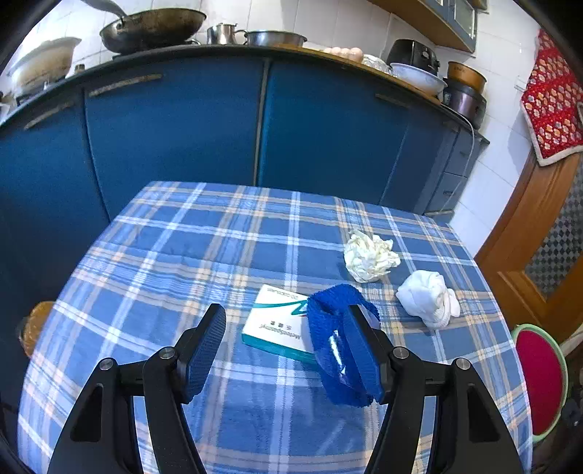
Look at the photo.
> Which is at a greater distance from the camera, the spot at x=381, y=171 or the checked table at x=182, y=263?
the spot at x=381, y=171
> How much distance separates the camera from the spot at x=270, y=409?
about 128 mm
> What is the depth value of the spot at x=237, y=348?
about 160 mm
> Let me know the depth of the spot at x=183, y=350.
about 74 mm
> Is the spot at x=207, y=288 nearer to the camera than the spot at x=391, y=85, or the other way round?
the spot at x=207, y=288
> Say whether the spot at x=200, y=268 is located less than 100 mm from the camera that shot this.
no
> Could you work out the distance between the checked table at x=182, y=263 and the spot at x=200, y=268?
about 22 mm
